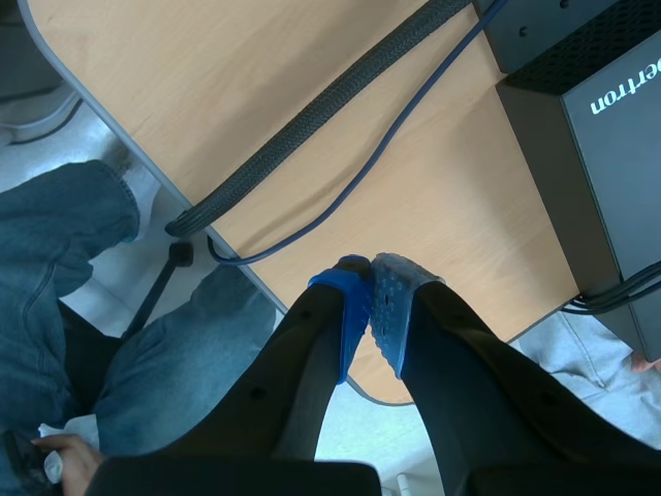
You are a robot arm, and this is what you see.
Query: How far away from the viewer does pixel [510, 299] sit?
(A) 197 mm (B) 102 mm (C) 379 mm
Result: C
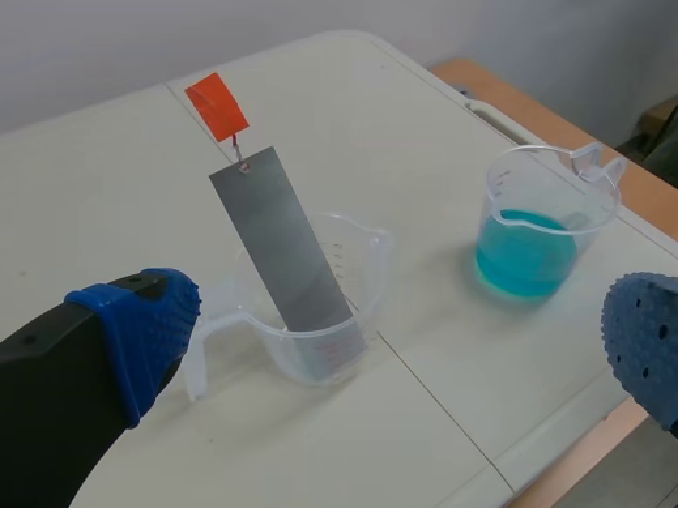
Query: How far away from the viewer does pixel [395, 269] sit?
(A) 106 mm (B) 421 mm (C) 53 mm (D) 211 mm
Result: B
